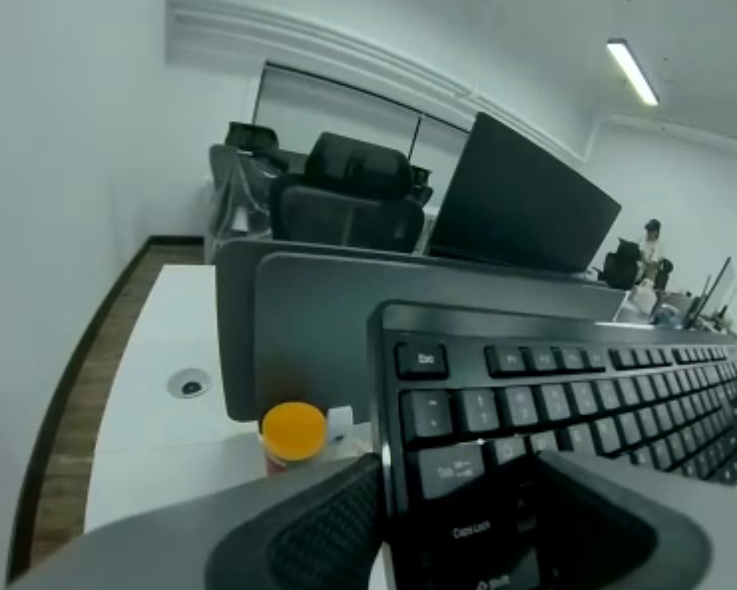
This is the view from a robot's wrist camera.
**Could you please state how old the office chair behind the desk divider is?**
The photo cannot show that.

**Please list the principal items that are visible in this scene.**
The scene contains a keyboard, gripper fingers, a container with an orange lid, a white desk, a grey divider, a monitor, office chairs, a ceiling light and a person in the background.

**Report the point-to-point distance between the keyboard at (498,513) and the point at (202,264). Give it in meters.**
That's roughly 3.04 metres.

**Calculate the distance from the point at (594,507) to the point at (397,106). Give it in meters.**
About 3.73 metres apart.

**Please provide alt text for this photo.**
A gripper holds a black keyboard above a white desk in an office with chairs and a monitor.

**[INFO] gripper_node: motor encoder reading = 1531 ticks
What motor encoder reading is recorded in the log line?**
The recorded motor encoder reading is 1531 ticks.

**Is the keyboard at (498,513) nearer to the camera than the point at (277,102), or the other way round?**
The keyboard at (498,513) is the nearer one.

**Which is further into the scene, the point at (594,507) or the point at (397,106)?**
The more distant is the point at (397,106).

